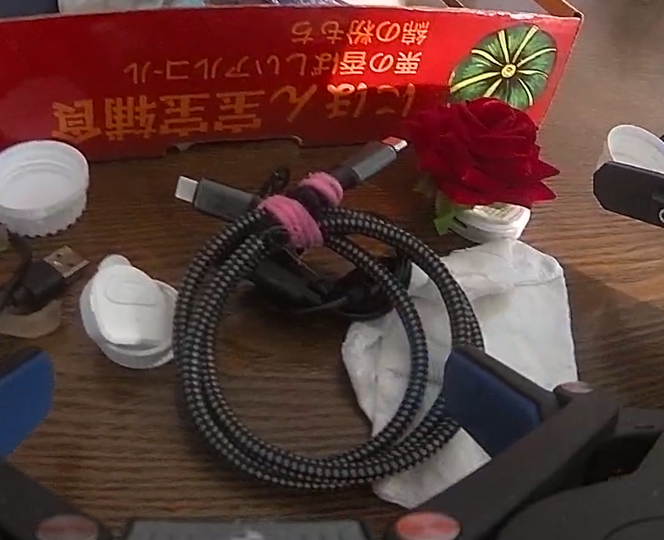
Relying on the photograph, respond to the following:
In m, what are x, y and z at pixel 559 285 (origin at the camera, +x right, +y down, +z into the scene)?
(0.088, 0.007, 0.225)

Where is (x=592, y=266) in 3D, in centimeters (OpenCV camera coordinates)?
(11.2, 0.1, 24.7)

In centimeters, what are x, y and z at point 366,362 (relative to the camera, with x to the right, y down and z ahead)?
(1.1, 2.9, 18.9)

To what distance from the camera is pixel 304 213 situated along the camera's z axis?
7.23 inches

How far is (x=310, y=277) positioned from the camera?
0.654ft

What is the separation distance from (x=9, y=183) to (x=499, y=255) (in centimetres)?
18.3

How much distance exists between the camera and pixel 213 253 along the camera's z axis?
181 millimetres

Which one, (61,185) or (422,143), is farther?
(422,143)

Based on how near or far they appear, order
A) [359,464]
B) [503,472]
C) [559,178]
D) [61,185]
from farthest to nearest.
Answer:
1. [559,178]
2. [61,185]
3. [359,464]
4. [503,472]

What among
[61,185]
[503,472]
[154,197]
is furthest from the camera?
[154,197]

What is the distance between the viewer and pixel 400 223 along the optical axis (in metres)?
0.246

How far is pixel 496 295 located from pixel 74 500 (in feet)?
0.497

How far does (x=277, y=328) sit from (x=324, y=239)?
0.034 meters

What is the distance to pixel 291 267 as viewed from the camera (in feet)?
0.647

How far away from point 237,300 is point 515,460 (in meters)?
0.139

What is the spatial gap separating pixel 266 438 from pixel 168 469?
1.18 inches

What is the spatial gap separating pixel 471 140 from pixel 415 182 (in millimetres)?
46

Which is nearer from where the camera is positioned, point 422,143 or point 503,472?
point 503,472

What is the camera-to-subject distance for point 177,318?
0.564 ft

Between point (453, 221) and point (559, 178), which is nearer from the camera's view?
point (453, 221)

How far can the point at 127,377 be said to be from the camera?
17.7cm

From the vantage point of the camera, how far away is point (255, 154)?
10.10 inches

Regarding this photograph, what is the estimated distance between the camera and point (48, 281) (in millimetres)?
185
